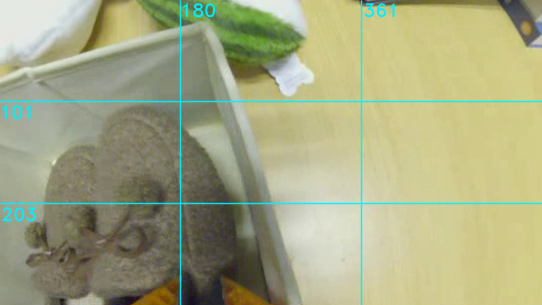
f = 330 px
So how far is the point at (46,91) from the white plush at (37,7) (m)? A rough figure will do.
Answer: About 0.18 m
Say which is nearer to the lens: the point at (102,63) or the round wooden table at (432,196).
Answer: The point at (102,63)
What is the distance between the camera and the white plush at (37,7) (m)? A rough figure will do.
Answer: About 0.22 m
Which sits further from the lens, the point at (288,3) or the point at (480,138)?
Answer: The point at (480,138)
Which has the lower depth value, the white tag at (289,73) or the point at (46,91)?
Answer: The point at (46,91)
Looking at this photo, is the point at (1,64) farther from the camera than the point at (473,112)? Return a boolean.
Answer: False
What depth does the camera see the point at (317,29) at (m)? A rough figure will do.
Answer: About 0.34 m
